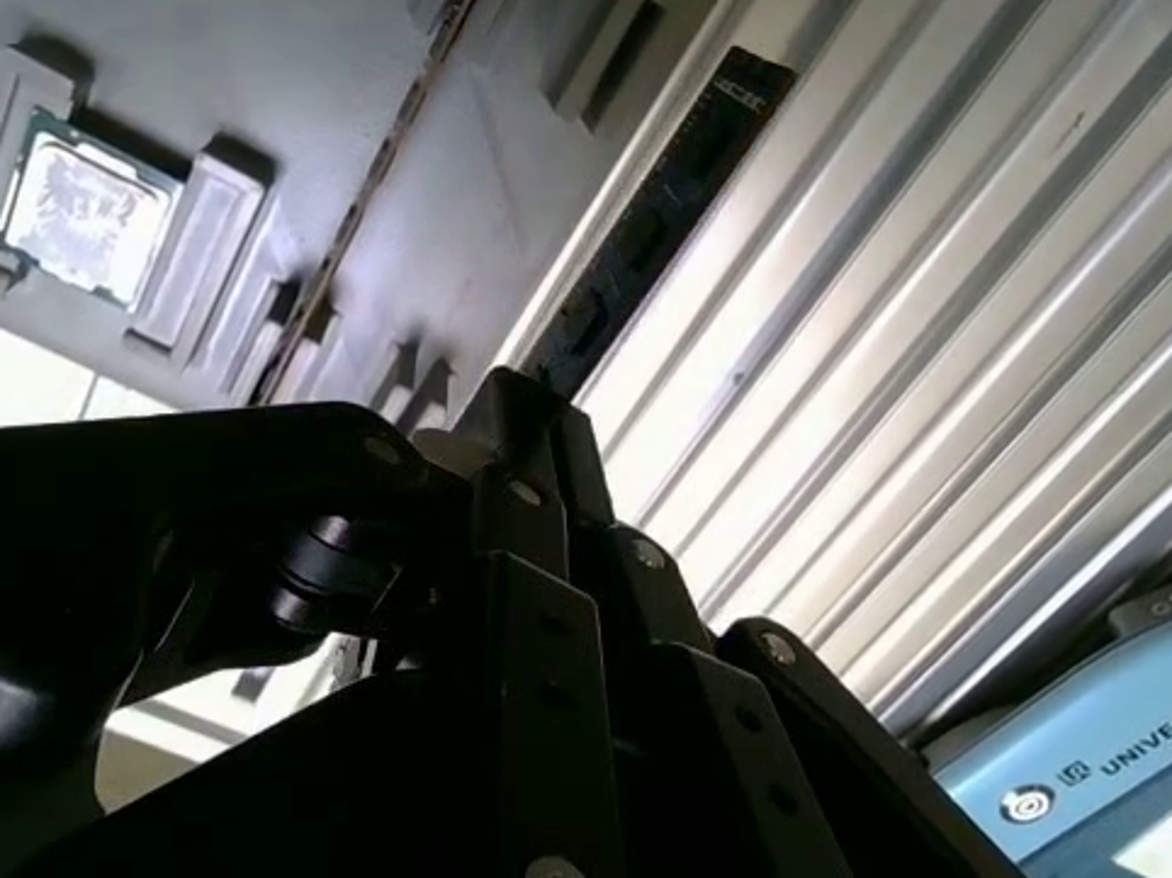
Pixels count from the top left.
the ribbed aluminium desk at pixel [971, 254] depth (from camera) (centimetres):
25.6
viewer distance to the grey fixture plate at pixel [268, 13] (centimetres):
21.9
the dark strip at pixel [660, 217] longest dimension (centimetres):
5.6
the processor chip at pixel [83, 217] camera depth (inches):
9.1
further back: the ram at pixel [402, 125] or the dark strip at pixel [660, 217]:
ram
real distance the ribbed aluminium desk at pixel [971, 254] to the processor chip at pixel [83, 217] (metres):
0.228
